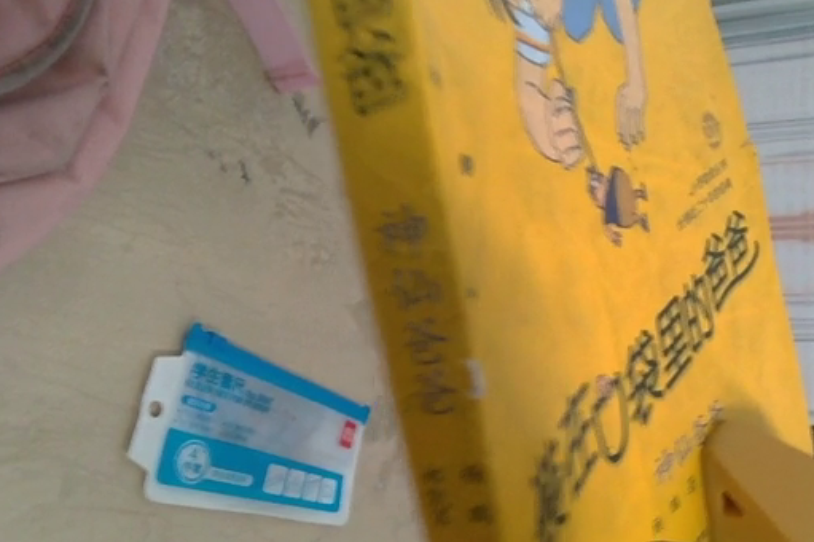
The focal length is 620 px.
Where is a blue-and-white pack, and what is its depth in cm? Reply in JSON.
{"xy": [236, 434], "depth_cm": 33.5}
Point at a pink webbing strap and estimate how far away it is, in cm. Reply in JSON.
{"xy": [268, 24], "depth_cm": 34.8}
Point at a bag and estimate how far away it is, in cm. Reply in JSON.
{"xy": [69, 35], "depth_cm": 20.1}
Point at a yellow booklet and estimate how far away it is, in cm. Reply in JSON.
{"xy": [550, 163], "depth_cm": 9.5}
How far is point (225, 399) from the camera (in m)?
0.327
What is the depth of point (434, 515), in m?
0.080
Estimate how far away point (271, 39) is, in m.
0.350
